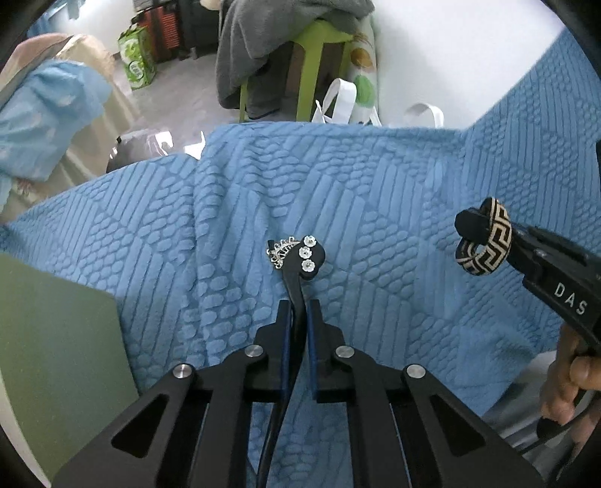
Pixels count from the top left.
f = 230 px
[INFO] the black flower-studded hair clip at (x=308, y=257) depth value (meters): 0.139
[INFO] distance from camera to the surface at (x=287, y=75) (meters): 0.701
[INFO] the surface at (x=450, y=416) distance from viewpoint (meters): 0.045
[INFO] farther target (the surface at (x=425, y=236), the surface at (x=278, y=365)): surface at (x=425, y=236)
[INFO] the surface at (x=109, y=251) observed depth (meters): 0.144
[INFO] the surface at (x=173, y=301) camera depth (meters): 0.136
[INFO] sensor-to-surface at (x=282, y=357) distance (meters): 0.080
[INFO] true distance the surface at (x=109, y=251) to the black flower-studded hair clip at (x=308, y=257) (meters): 0.162
